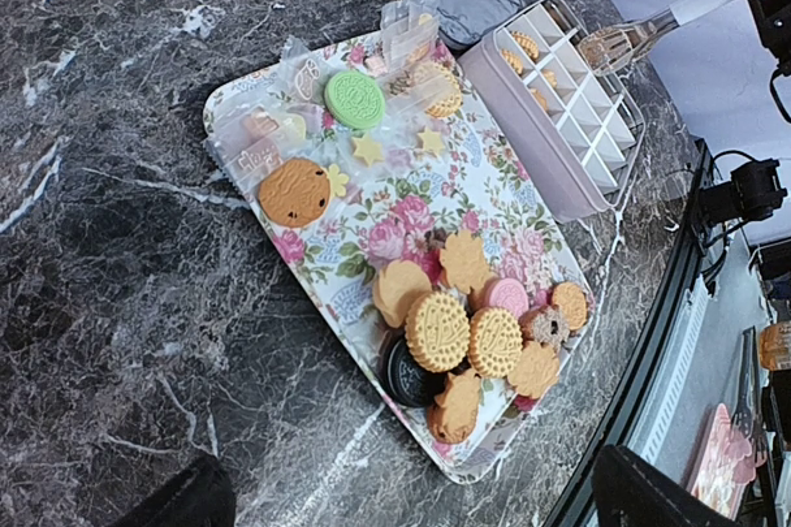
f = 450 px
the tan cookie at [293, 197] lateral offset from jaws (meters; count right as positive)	-0.067
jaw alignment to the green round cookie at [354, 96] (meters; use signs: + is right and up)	[-0.038, 0.061]
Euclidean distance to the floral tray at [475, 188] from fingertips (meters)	0.271
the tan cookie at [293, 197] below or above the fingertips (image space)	above
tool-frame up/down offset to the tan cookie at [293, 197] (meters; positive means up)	0.011
